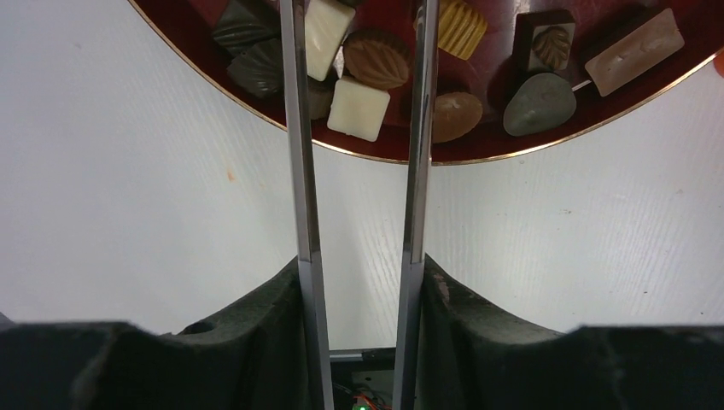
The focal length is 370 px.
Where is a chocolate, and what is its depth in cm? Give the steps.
Pixel: (378, 60)
Edges: (368, 85), (385, 31)
Apparent span = √((385 - 368)² + (85 - 31)²) = 57 px
Actual span ≈ 2.5 cm
Depth = focal length × actual span / apparent span = 370 × 2.5 / 57 = 16.2 cm
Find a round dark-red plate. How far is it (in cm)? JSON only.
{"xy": [182, 19], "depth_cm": 17.0}
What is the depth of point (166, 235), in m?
0.276
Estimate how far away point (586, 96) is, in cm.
18.0
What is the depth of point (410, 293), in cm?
11.0
